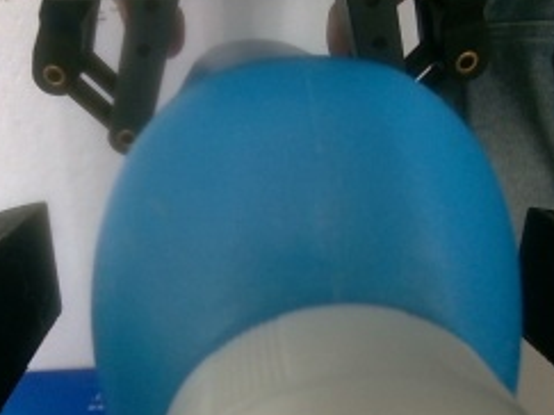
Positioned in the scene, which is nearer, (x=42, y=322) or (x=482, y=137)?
(x=42, y=322)

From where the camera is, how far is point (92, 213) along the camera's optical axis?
0.850ft

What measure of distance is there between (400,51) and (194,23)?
0.487 feet

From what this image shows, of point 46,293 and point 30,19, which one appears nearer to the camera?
point 46,293

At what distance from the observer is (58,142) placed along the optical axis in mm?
246

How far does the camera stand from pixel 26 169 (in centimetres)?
24.8

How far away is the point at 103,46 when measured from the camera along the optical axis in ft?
0.769

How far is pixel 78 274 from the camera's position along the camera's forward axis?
269mm

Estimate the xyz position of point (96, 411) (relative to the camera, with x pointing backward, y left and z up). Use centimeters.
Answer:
(-25.3, 9.5, -10.8)

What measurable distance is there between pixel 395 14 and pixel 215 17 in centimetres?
14.6

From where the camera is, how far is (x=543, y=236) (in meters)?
0.092

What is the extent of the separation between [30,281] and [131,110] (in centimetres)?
5.0

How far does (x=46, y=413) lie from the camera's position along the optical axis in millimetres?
251

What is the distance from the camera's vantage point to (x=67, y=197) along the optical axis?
25.5 cm

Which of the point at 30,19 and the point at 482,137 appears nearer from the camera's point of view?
the point at 30,19

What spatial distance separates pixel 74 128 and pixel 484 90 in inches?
11.61

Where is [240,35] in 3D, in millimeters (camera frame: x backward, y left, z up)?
(-240, 18, 84)

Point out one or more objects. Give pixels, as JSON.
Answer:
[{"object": "white cap", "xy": [343, 402]}]
